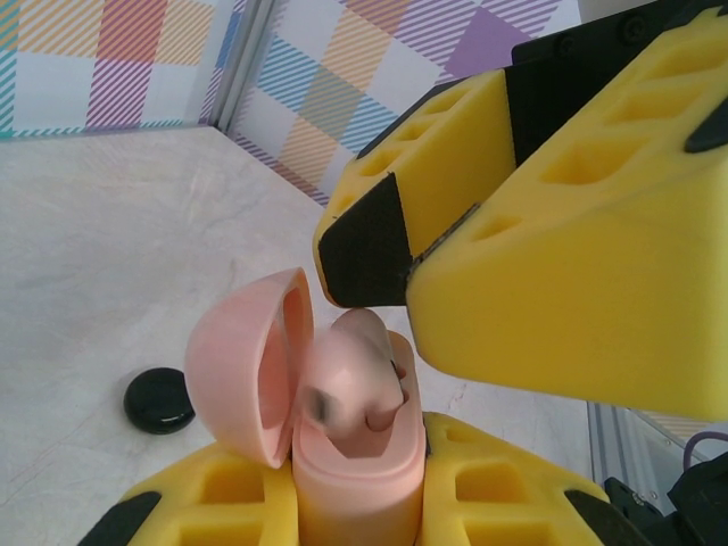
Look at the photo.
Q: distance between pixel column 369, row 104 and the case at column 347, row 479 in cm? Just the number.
70

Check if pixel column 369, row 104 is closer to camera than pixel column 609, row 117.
No.

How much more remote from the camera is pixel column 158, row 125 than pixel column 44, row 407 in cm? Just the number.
40

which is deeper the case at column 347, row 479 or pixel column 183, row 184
pixel column 183, row 184

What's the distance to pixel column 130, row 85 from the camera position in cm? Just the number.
59

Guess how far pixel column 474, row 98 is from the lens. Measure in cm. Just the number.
10

